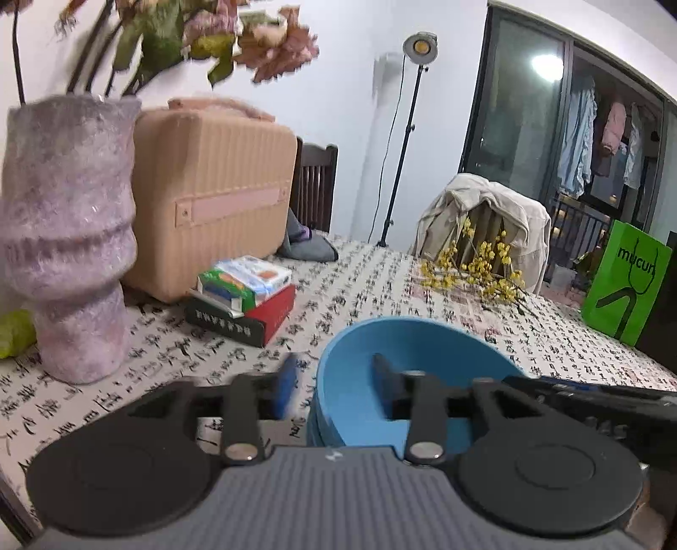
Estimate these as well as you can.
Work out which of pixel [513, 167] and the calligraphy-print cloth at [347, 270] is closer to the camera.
The calligraphy-print cloth at [347, 270]
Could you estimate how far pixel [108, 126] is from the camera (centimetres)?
16.7cm
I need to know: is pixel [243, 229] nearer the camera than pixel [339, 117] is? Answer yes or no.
Yes
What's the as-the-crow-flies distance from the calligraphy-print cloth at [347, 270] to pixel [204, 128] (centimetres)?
39.2cm
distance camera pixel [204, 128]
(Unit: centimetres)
30.6cm
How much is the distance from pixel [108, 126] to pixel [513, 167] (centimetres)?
234.1cm
